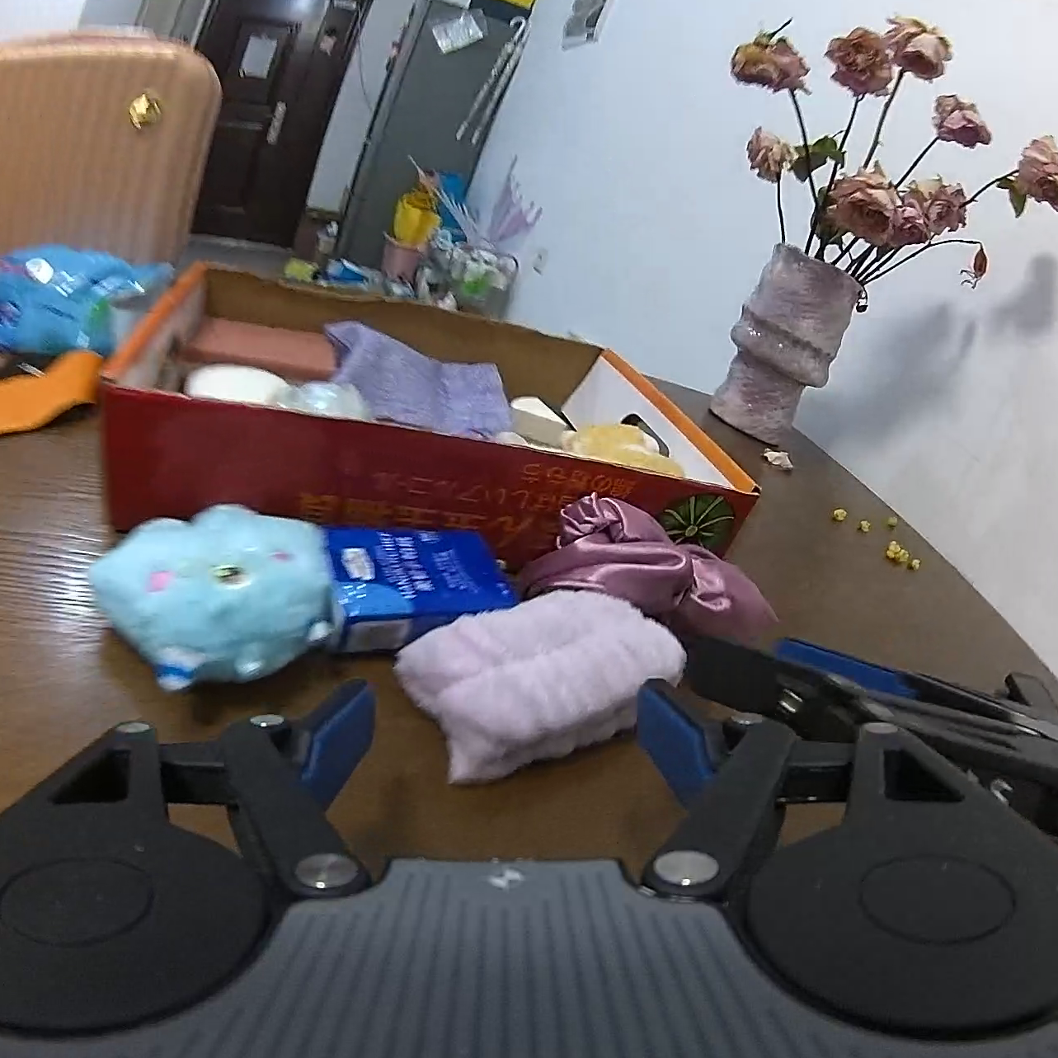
The estimated width of the lilac fluffy towel at (x=541, y=679) is 6 cm.
From the lens, the lilac fluffy towel at (x=541, y=679) is about 20 cm away.
As the crow flies, the red cardboard box at (x=179, y=456) to the orange strap at (x=14, y=411) is 16 cm.
Of the red cardboard box and the orange strap, the lower depth value goes to the red cardboard box.
